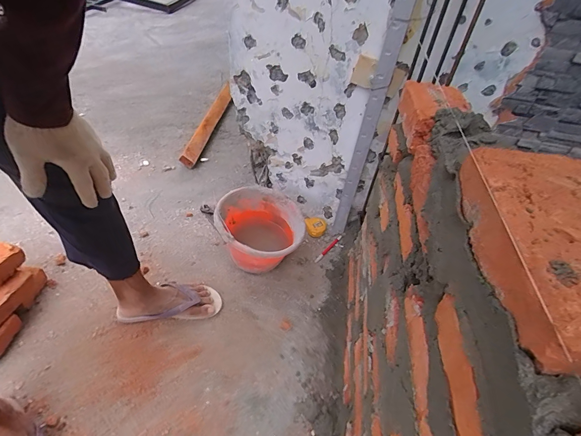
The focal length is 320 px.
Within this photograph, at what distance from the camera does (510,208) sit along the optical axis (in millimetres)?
233

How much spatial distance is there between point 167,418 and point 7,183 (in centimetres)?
99.4

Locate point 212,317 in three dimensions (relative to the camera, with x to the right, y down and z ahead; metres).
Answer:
(-0.202, 0.257, 0.834)

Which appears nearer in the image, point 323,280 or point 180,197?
point 323,280

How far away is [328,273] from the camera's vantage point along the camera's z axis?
3.162 ft

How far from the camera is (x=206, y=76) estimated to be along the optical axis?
6.492ft

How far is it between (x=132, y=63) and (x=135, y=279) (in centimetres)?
184.9

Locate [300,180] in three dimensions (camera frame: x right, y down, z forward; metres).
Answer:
(0.031, -0.116, 1.014)

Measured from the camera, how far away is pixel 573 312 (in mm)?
171

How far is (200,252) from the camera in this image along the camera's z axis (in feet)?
3.246

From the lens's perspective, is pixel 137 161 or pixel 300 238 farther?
pixel 137 161

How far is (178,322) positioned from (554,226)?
79.4 cm

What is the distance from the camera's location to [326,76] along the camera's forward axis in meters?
0.793

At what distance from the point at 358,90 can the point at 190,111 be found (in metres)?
1.127

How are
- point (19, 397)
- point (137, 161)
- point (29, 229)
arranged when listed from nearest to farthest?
point (19, 397) → point (29, 229) → point (137, 161)

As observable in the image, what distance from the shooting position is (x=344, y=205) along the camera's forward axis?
1023mm

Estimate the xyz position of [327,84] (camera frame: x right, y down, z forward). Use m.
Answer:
(0.092, -0.333, 0.804)

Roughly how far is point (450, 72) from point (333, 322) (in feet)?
2.082

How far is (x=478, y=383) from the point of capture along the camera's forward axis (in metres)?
0.216

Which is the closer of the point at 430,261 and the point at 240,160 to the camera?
the point at 430,261

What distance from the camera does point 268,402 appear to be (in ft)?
2.275

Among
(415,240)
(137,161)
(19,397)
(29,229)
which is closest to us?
(415,240)

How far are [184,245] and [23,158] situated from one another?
0.608 meters
